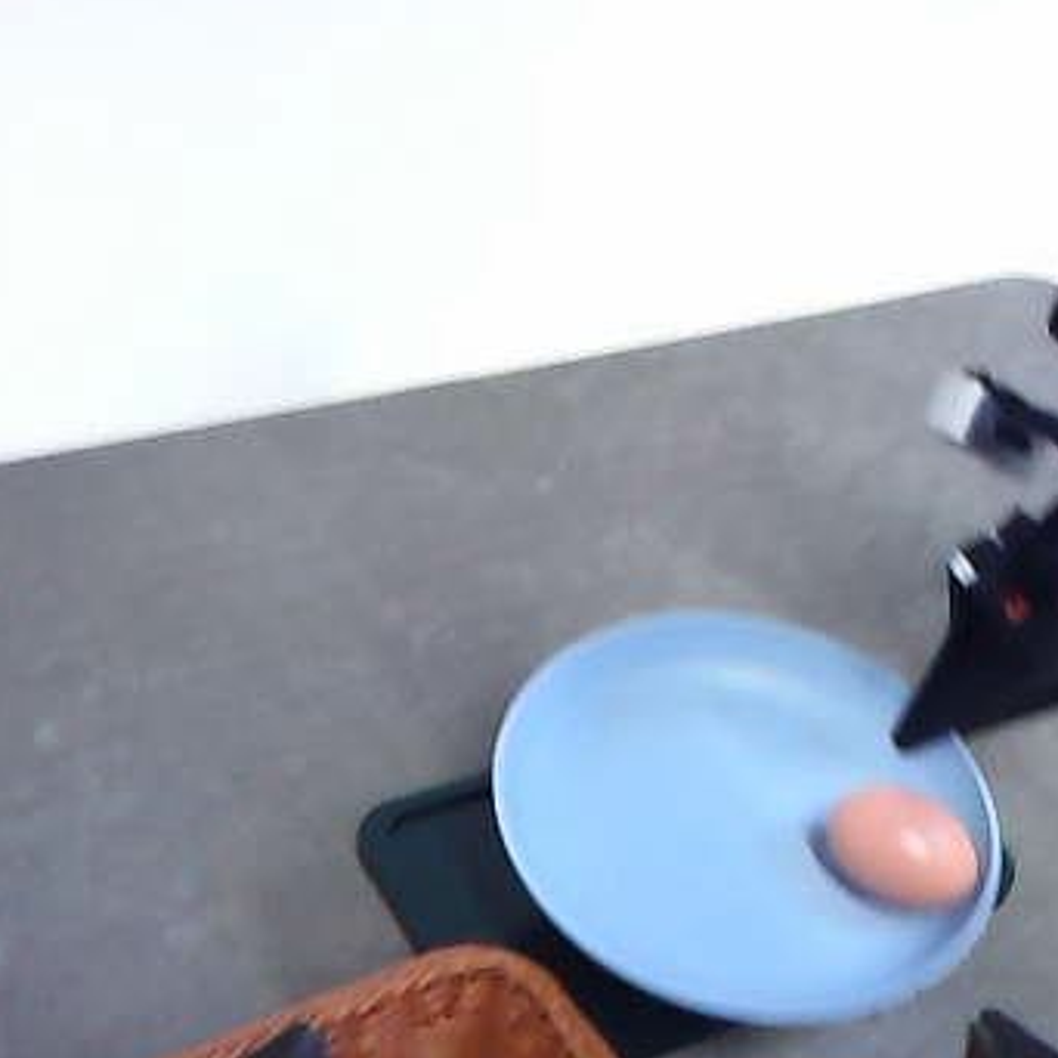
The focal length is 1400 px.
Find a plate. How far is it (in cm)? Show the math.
Location: (679, 750)
Opposite edges: (496, 756), (997, 881)
Size in pixels = sqrt((997 - 496)^2 + (881 - 756)^2) = 516 px
Actual size ≈ 22.1 cm
Depth = focal length * actual size / size in pixels = 1400 * 22.1 / 516 = 60.0 cm
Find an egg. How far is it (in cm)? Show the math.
Location: (898, 842)
Opposite edges: (827, 847), (976, 847)
Size in pixels = 976 - 827 = 149 px
Actual size ≈ 6.3 cm
Depth = focal length * actual size / size in pixels = 1400 * 6.3 / 149 = 59.2 cm
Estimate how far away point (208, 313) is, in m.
0.813
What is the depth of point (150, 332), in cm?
80.0
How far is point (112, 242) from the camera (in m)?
0.756
